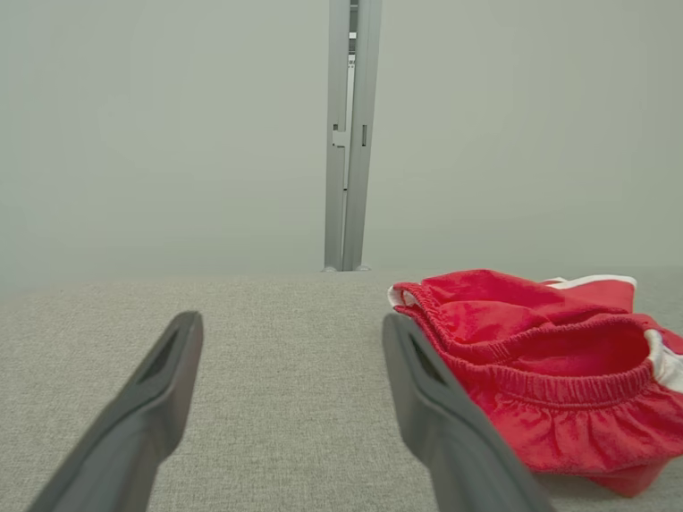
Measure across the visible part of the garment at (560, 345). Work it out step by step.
Real size ≈ 16.4 cm
Edges: (500, 273), (662, 467)
Size in the image = √((662 - 500)² + (467 - 273)²) = 253 px
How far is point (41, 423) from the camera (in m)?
0.30
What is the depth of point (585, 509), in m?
0.23
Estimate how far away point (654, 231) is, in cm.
84.9
